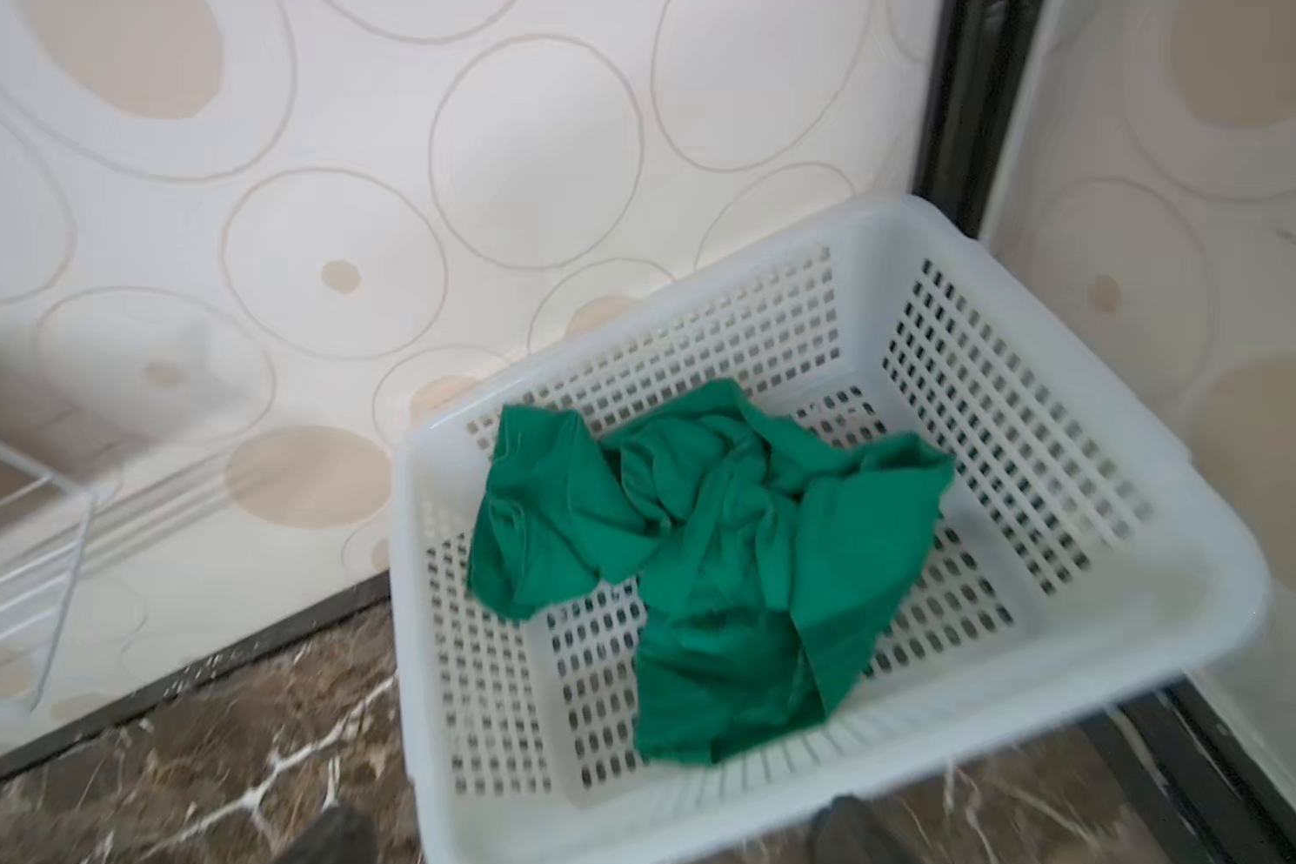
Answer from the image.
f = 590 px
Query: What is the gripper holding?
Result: Nothing
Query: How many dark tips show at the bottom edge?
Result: Two
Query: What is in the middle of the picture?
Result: It is a crumpled green cloth.
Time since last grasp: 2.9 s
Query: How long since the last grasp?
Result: 2.9 s
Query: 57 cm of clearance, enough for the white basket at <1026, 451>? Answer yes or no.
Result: yes
